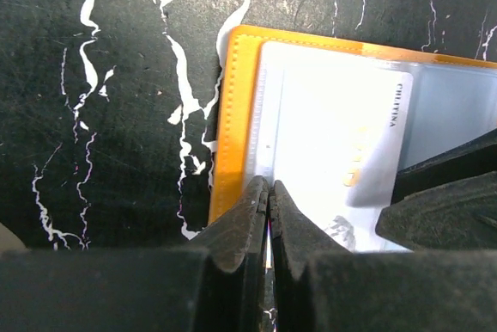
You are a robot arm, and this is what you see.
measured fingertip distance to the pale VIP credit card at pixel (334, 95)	2 inches.
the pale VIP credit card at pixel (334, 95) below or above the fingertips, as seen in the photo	Above.
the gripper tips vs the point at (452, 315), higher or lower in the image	Higher.
